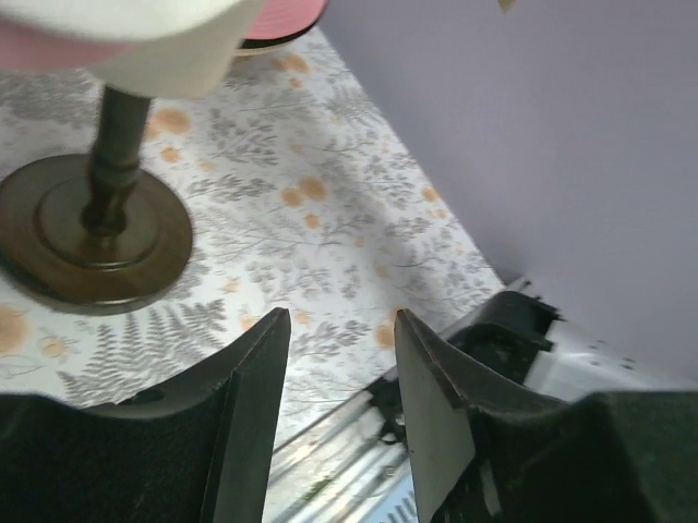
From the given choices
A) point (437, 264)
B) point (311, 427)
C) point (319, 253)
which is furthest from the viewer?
point (437, 264)

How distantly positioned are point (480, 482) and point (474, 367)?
0.04 m

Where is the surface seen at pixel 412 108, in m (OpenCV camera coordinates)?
(0.110, -0.286, 0.759)

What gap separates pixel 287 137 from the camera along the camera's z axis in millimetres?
569

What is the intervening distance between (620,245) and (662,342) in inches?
6.05

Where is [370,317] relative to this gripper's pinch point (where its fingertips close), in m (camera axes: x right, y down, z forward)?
(0.025, 0.038, 0.337)

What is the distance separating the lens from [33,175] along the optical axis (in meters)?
0.34

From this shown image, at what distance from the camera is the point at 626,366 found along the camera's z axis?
36.1 centimetres

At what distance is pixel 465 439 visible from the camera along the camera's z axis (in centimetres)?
6.6

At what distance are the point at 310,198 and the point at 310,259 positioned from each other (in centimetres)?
9.2

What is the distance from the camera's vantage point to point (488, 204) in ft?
2.36

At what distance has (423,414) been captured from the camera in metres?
0.10

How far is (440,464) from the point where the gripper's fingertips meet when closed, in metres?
0.07

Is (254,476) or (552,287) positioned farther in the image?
(552,287)

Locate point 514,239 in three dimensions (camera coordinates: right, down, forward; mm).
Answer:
(272, -48, 708)

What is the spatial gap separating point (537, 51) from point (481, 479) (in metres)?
0.69

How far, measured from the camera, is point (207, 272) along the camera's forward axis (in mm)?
407

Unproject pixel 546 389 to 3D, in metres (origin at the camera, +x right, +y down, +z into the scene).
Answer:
(0.170, 0.106, 0.367)

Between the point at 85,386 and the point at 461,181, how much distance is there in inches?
24.59

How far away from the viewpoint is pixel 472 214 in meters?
0.74

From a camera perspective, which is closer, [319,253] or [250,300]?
[250,300]

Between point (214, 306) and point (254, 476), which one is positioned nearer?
point (254, 476)

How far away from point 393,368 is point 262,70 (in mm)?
462

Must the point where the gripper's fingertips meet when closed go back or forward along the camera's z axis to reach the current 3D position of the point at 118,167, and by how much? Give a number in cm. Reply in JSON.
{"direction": "forward", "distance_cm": 14.0}

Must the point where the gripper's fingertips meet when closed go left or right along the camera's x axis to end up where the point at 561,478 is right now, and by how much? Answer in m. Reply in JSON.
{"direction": "right", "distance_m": 0.026}

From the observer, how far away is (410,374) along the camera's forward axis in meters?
0.12

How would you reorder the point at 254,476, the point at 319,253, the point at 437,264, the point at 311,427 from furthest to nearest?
the point at 437,264 > the point at 319,253 > the point at 311,427 > the point at 254,476
